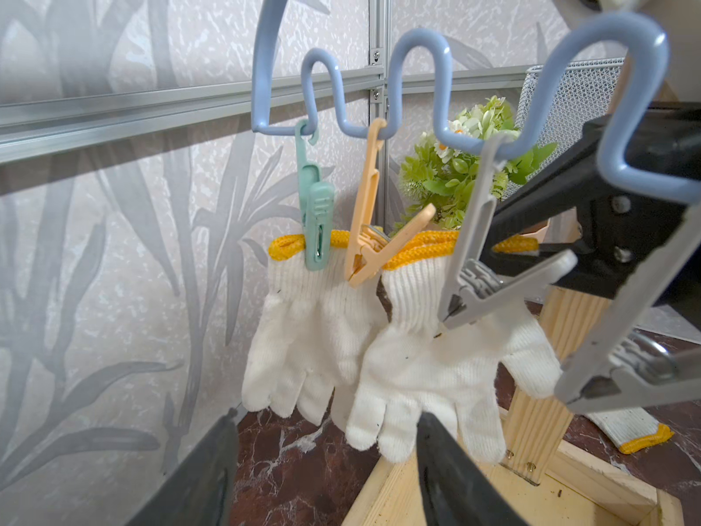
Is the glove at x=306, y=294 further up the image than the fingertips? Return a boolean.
true
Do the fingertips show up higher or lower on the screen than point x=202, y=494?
higher
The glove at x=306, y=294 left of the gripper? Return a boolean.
true
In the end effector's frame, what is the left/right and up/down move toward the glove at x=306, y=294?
left 14mm, then down 22mm
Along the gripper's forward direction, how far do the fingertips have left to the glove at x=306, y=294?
108mm
